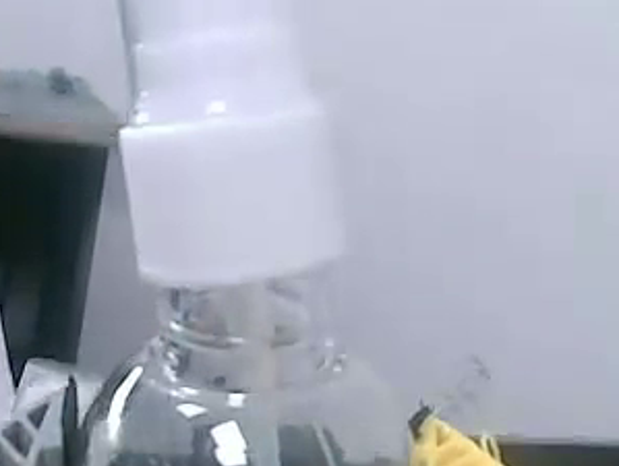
point (319, 324) range from camera = 11 cm
point (328, 46) range from camera = 153 cm
point (94, 330) range from camera = 175 cm
point (410, 65) range from camera = 135 cm
